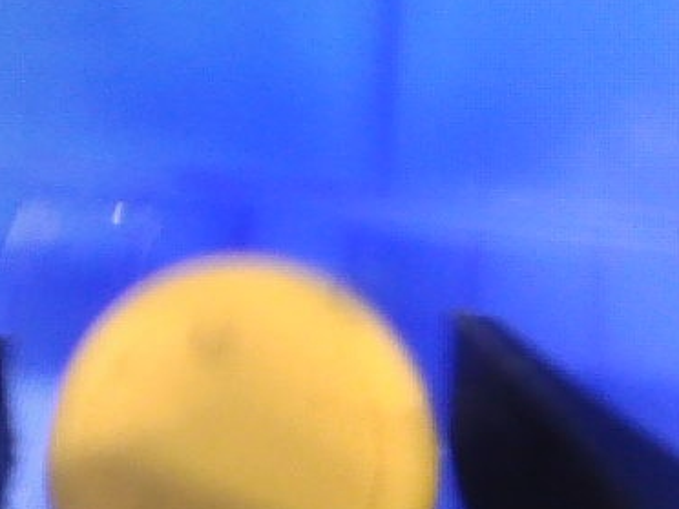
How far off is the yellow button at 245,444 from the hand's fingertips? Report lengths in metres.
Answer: 0.031 metres
